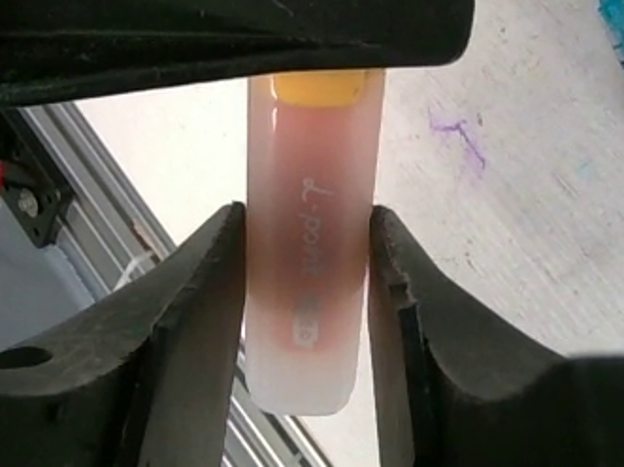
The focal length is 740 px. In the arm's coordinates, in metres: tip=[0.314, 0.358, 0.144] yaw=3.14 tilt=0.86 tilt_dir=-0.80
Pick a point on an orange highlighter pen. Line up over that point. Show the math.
Orange highlighter pen: at (308, 298)
Spot straight below the gripper: (561, 99)
Offset right in the image ≈ 0.010 m (measured parallel to the ground, though from here the point appears left of the landing spot)
Offset up in the image ≈ -0.009 m
Image right, in the arm's axes = (cos(yaw), sin(yaw)) = (cos(3.14), sin(3.14)) = (-1.000, 0.002)
Image up, in the arm's axes = (-sin(yaw), cos(yaw)) = (-0.002, -1.000)
Move = offset right · image right + offset up · image up = 0.010 · (-1.000, 0.002) + (-0.009) · (-0.002, -1.000) = (-0.010, 0.009) m
New position = tip + move = (0.314, 0.358) + (-0.010, 0.009) = (0.304, 0.367) m
Length of the move = √((-0.010)² + 0.009²) = 0.013 m
Lined up already (within 0.02 m)? 0.013 < 0.02, so yes
